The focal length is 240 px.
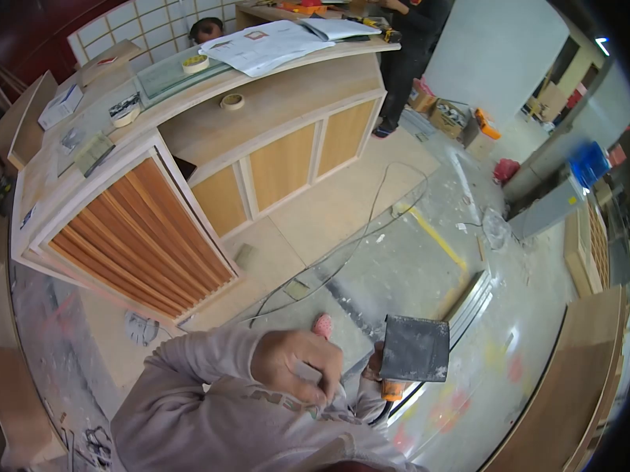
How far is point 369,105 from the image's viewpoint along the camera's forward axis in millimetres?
1115

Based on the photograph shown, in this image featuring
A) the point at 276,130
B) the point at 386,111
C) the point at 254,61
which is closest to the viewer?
the point at 254,61

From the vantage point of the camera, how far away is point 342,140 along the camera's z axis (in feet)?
4.126

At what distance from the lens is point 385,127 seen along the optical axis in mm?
1833

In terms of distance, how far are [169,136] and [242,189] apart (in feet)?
1.328

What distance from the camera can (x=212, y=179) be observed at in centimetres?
86.5

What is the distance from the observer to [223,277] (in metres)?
1.101

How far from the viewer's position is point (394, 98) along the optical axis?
1.587 m

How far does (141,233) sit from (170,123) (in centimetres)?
51.3

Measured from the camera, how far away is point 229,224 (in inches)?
49.42

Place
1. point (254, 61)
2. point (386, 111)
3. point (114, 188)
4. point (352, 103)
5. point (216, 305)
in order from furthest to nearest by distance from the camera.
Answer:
point (386, 111)
point (216, 305)
point (352, 103)
point (254, 61)
point (114, 188)

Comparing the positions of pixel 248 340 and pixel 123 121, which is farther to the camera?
pixel 123 121

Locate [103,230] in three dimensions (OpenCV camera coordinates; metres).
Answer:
(-0.590, -0.020, 0.488)

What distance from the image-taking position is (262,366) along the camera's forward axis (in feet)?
0.704

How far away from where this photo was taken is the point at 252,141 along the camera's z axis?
0.820 metres

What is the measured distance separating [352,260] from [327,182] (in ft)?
1.715

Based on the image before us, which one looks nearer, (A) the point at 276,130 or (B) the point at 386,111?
(A) the point at 276,130

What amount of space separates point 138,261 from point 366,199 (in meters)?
1.376

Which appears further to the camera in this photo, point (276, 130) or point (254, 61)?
point (276, 130)

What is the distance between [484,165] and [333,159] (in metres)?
1.867

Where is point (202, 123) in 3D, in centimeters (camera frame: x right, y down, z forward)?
(-45.9, -47.4, 85.5)

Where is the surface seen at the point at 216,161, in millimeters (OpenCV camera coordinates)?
(-345, -265, 779)

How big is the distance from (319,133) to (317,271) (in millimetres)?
816
